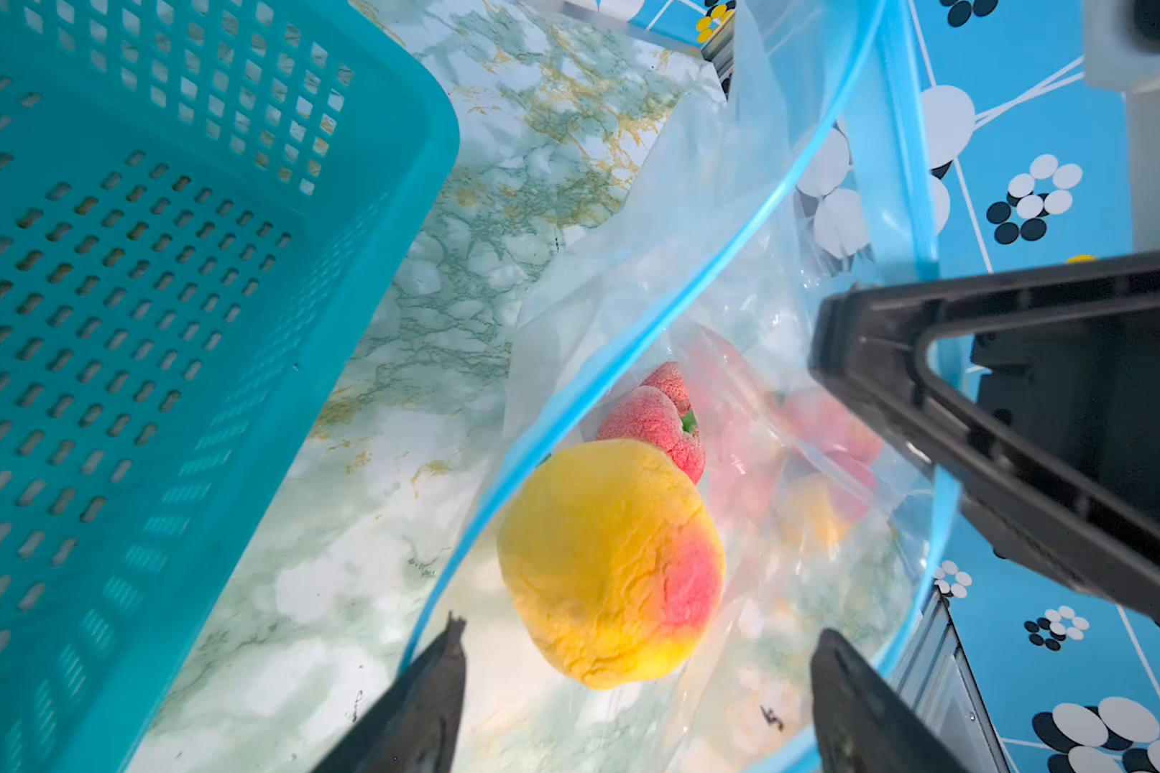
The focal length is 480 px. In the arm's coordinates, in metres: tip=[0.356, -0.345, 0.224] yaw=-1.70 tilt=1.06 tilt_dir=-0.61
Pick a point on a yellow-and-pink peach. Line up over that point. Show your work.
Yellow-and-pink peach: at (609, 562)
Going straight down, the gripper lands at: (367, 629)
Offset right in the image ≈ 0.018 m
Offset up in the image ≈ 0.019 m
Image right, in the arm's axes = (cos(yaw), sin(yaw)) = (cos(-1.70), sin(-1.70)) = (-0.129, -0.992)
Image up, in the arm's axes = (-sin(yaw), cos(yaw)) = (0.992, -0.129)
Move = offset right * image right + offset up * image up = 0.018 * (-0.129, -0.992) + 0.019 * (0.992, -0.129) = (0.017, -0.020) m
New position = tip + move = (0.356, -0.345) + (0.017, -0.020) = (0.373, -0.365) m
Distance to move = sqrt(0.017^2 + (-0.020)^2) = 0.026 m
Already lined up (within 0.02 m)? 0.026 >= 0.02, so no
